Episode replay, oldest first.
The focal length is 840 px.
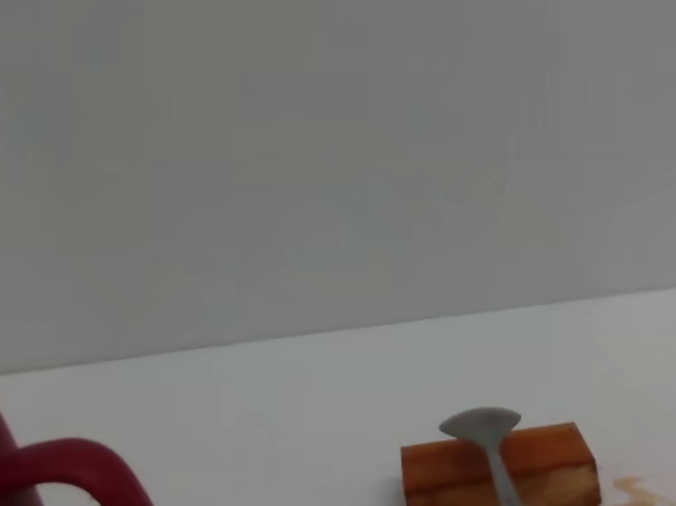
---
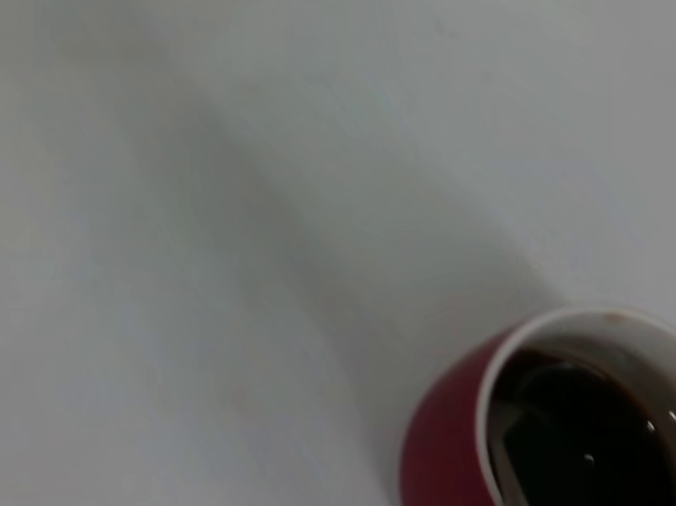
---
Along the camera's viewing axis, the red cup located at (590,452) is 11.5 inches out.
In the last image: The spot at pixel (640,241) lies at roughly 13.9 inches from the camera.
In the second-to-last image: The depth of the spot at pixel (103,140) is 17.5 inches.
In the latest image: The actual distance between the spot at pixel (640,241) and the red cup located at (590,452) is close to 4.0 inches.
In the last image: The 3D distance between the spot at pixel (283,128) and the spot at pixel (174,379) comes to 4.5 inches.
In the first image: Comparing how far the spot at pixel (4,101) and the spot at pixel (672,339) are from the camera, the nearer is the spot at pixel (672,339).
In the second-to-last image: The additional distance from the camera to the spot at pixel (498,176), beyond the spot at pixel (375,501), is 5.4 inches.
